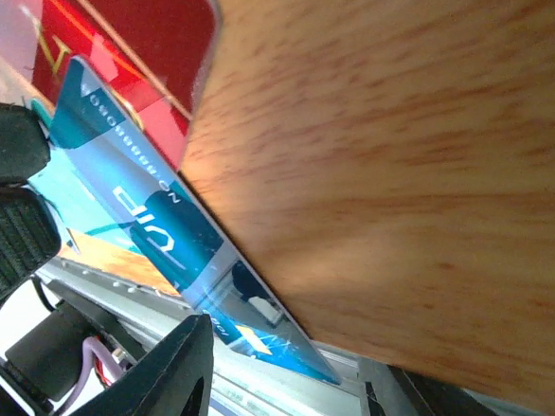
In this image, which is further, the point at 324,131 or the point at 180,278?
the point at 180,278

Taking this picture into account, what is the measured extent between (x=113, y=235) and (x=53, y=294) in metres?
0.33

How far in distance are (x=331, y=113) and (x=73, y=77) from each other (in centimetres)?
5.5

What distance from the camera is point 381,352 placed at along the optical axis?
2.62 inches

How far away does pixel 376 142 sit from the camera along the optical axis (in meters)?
0.04

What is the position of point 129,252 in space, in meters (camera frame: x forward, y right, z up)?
(0.130, -0.052, -0.015)

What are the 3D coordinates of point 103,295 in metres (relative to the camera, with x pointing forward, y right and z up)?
(0.278, -0.129, -0.065)

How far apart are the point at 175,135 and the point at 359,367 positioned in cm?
6.5

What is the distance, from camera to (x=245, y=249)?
7.3 cm

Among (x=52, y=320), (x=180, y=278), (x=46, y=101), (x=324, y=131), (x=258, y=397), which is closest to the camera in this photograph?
(x=324, y=131)

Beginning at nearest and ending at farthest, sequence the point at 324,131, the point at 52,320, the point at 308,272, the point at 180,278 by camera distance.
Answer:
the point at 324,131 → the point at 308,272 → the point at 180,278 → the point at 52,320

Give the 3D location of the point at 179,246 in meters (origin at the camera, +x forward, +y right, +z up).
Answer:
(0.094, -0.025, -0.010)

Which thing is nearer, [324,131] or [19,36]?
[324,131]

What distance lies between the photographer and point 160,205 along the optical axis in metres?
0.08

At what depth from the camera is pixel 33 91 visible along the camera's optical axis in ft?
0.28

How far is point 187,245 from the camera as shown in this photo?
0.09 metres

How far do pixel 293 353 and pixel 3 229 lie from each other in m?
0.07

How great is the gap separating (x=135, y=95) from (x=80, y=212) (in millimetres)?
91

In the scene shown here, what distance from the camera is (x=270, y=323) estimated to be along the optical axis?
0.295ft

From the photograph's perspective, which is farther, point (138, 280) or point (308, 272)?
point (138, 280)

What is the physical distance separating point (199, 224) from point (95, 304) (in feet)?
0.87

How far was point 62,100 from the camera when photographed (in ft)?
0.26

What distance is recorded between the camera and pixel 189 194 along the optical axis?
72 millimetres
